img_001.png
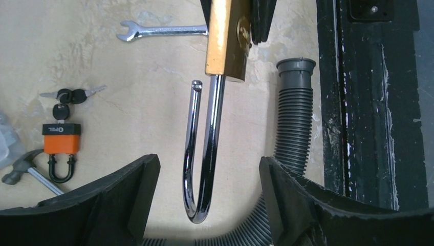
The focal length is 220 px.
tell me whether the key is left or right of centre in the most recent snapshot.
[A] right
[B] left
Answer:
B
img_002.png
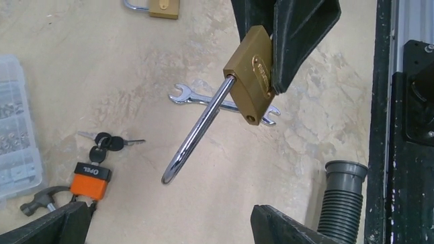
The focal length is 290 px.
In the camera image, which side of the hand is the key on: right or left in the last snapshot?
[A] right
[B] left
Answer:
B
